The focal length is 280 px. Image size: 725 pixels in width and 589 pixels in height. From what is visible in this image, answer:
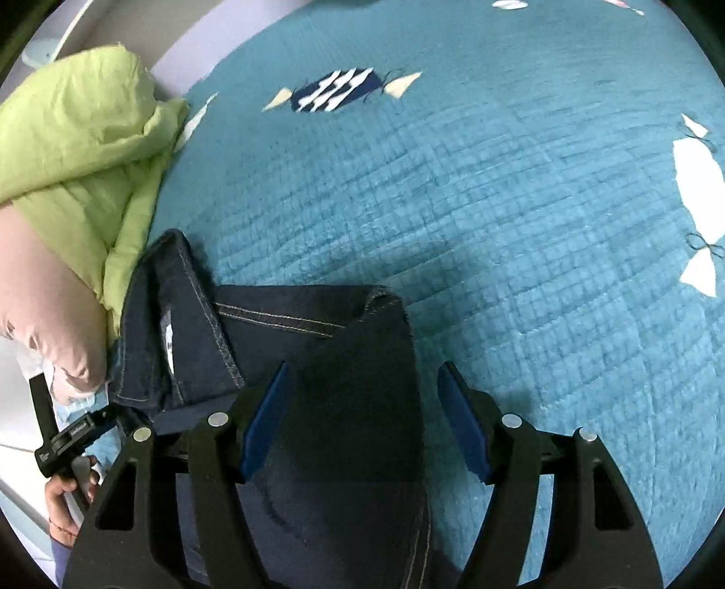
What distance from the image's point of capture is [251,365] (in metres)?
0.185

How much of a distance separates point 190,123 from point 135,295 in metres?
0.357

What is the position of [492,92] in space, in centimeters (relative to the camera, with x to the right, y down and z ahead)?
(10.1, -15.8, 15.6)

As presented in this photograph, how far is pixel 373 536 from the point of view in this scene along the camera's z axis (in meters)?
0.112

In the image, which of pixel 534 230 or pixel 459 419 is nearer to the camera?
pixel 459 419

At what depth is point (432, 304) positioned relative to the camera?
0.147 meters

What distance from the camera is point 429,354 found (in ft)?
0.468

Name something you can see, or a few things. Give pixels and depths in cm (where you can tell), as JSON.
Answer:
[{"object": "lime green quilt", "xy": [76, 149]}, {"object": "white label", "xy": [167, 335], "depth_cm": 22.5}, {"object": "teal quilt", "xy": [499, 204], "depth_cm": 14.2}]

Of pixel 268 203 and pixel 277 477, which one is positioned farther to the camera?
pixel 268 203

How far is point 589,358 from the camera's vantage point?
0.106m

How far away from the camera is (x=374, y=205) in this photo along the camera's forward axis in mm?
175

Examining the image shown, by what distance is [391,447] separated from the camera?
12.7cm

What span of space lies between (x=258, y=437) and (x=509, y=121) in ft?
0.739

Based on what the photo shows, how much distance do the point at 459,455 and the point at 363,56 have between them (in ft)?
1.184

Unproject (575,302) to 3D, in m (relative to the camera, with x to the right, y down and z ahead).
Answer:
(0.111, 0.003, 0.115)

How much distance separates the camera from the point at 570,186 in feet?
0.409

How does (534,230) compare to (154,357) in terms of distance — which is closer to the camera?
(534,230)

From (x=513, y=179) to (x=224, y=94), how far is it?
0.478m
